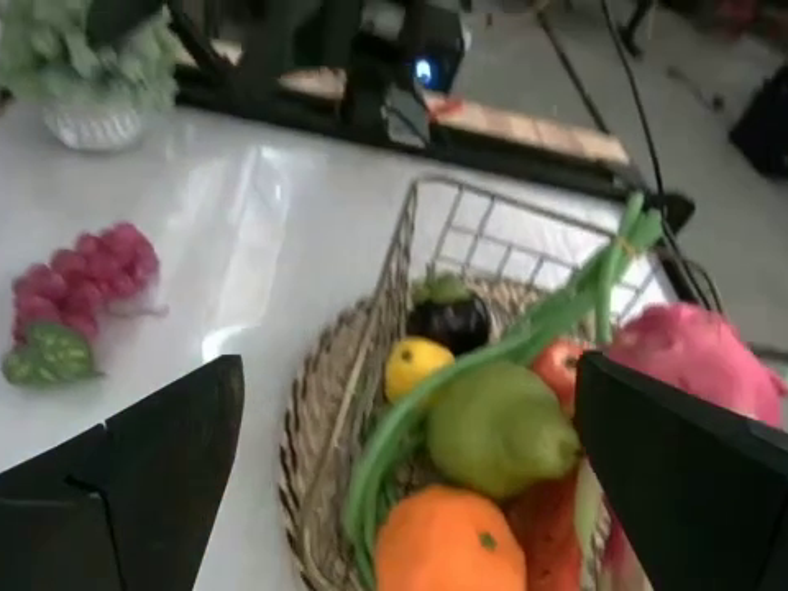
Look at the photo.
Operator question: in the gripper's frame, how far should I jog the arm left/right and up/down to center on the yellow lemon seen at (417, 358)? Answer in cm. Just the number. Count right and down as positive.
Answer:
(2.0, 10.1)
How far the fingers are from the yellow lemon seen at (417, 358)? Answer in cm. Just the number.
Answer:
22.8
